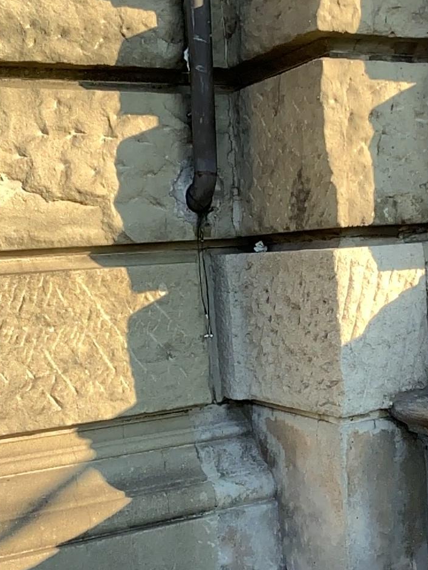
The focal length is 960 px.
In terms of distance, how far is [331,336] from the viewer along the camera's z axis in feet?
8.47

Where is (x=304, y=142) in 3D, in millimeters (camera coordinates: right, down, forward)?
(247, -388, 2616)

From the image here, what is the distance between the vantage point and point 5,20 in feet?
8.72

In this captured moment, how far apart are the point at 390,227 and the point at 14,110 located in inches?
42.1

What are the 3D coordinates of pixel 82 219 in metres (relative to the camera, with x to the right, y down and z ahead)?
(-0.37, -0.19, 2.76)

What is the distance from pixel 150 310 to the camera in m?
2.86

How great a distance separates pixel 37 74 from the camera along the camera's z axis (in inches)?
106

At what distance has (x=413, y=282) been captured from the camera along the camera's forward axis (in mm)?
2587

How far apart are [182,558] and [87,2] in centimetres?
161

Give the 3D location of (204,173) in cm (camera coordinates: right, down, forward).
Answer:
(-3, -33, 292)

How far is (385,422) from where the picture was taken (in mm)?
2559

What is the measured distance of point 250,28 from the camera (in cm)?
287

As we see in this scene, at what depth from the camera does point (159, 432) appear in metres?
2.90

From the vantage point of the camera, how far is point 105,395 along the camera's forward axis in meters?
2.80
